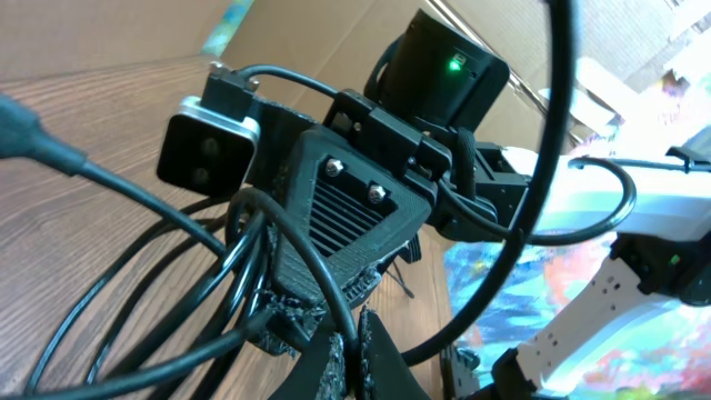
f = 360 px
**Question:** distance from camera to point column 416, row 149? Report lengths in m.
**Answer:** Close to 0.161m.

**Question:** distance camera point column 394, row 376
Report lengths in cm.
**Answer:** That's 6.1cm.

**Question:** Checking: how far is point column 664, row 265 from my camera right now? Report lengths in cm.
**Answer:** It's 33.6cm away.

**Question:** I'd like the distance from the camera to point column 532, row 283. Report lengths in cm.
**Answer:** It's roughly 108.3cm from the lens.

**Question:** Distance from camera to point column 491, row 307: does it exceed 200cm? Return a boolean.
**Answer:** false

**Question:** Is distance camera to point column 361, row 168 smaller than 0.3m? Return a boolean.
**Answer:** true

